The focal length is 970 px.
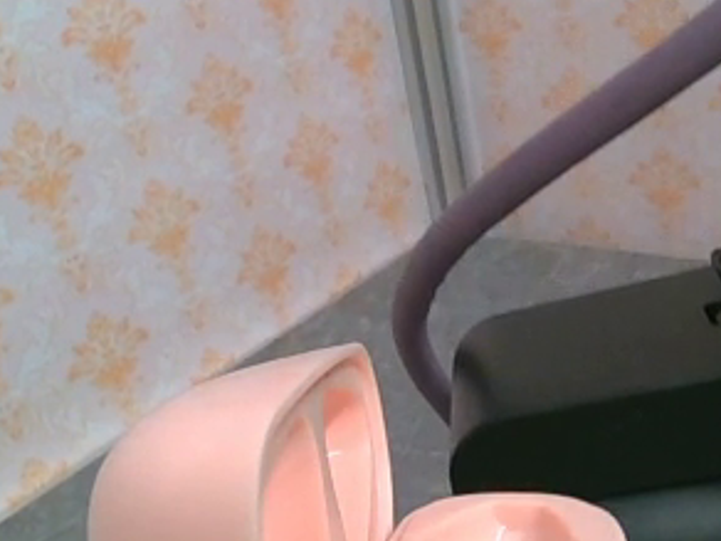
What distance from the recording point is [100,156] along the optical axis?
623mm

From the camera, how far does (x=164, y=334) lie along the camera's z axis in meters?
0.668

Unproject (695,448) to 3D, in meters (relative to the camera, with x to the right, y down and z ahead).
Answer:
(0.049, 0.026, 0.136)

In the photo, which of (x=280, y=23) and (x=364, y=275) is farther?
(x=364, y=275)

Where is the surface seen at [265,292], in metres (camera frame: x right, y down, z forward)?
(-0.068, 0.017, 0.733)

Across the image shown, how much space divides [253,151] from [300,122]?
2.05 inches

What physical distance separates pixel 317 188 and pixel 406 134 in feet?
0.369

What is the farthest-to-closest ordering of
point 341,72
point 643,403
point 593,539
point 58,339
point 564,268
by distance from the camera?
point 341,72 → point 564,268 → point 58,339 → point 643,403 → point 593,539

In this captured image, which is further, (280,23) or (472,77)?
(472,77)

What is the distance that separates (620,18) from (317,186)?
26.1 centimetres

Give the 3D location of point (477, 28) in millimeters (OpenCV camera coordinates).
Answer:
(96, -195, 791)

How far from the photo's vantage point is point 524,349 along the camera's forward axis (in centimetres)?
15.3

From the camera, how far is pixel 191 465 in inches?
2.50

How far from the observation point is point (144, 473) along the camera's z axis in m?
0.064

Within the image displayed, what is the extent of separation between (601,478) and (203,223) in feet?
1.858

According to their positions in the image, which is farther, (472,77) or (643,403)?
(472,77)

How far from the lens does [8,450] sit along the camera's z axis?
0.594 m

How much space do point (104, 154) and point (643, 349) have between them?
527mm

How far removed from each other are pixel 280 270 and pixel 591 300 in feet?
1.925

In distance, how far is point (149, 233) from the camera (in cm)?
65.3

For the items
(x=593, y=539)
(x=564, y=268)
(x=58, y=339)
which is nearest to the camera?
(x=593, y=539)

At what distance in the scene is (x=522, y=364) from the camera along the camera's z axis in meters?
0.149

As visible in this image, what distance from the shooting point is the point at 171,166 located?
2.171ft
